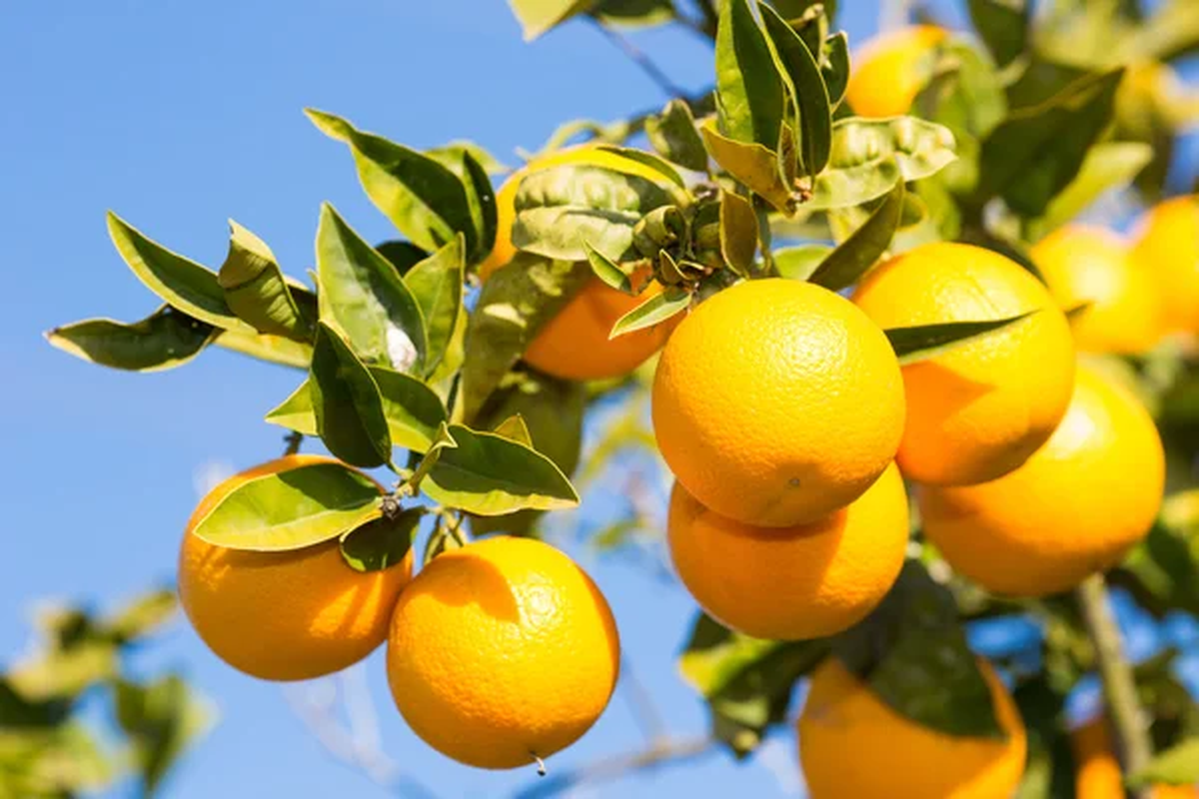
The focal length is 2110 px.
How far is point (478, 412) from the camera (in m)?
0.78
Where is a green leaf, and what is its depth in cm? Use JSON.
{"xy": [292, 508], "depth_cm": 67.9}
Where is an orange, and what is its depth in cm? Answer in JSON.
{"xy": [778, 402], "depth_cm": 63.2}
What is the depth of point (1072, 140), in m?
0.85
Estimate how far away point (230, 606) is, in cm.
69.4
